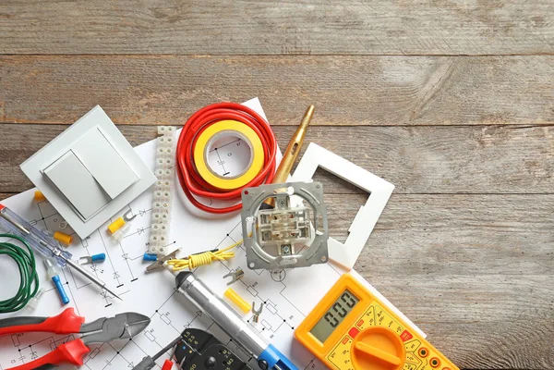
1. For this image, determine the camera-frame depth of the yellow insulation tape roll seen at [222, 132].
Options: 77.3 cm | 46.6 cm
77.3 cm
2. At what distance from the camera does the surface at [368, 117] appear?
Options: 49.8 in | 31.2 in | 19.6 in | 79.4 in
31.2 in
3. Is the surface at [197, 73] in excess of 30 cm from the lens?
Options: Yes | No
Yes
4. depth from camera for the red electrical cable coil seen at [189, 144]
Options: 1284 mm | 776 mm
776 mm
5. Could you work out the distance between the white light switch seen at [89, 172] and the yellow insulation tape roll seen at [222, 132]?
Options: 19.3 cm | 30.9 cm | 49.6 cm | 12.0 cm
12.0 cm
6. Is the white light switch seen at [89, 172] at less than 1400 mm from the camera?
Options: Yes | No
Yes
